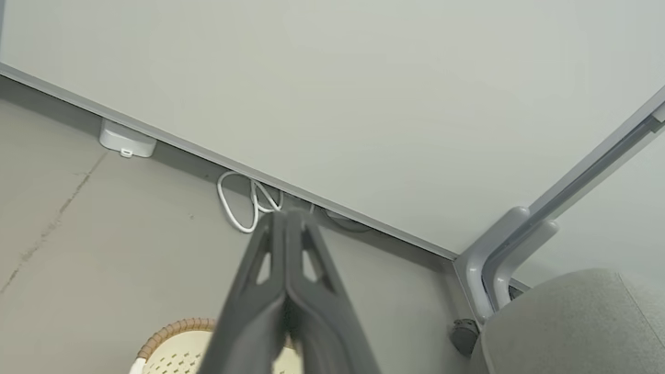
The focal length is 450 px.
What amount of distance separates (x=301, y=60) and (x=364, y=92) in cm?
11.3

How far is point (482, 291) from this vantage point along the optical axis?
0.913 m

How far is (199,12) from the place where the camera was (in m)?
0.627

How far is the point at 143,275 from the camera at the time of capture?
0.619m

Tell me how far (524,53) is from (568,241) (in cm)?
45.3

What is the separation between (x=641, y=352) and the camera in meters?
0.529

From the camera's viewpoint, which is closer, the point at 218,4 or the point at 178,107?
the point at 218,4

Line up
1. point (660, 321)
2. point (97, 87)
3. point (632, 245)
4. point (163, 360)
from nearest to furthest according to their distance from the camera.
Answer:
point (163, 360) → point (660, 321) → point (97, 87) → point (632, 245)

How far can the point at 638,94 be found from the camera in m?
0.747

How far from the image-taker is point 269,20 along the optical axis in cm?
64.1

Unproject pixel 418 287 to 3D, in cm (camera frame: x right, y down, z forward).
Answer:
(17.7, 20.8, 94.7)

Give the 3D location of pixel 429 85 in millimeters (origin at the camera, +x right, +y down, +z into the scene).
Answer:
(150, -159, 719)

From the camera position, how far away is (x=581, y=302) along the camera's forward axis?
0.621 metres

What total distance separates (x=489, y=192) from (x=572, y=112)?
0.634ft

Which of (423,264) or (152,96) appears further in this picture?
(423,264)

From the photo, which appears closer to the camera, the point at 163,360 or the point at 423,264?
the point at 163,360

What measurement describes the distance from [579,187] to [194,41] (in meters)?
0.728

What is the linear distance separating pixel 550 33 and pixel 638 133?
271 millimetres

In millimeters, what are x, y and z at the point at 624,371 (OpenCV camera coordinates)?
(332, 210, 524)

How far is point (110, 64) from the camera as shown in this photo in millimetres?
667

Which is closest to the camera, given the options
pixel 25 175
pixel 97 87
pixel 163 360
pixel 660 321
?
pixel 163 360

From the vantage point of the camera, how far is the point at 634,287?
613 mm

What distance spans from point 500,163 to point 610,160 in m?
0.196
